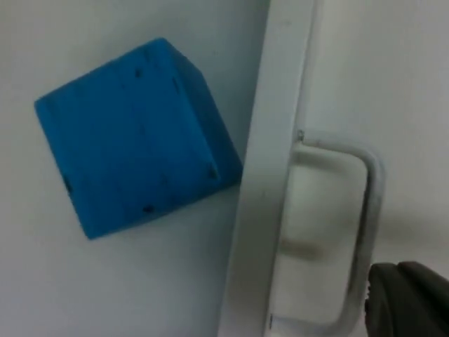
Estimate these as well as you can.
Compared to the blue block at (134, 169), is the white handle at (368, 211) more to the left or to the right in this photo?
Right
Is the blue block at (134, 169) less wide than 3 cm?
No
